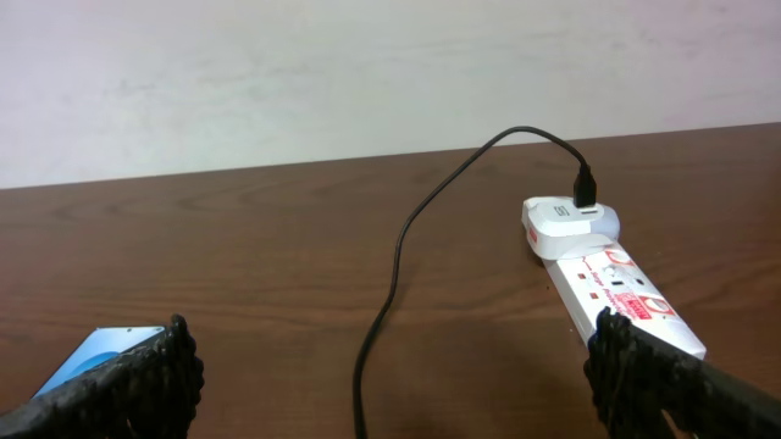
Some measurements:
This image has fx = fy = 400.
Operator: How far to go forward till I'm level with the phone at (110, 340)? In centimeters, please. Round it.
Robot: 19 centimeters
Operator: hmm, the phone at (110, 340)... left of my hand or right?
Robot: left
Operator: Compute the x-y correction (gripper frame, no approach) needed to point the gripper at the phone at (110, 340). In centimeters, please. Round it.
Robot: left: 24 centimeters / down: 17 centimeters
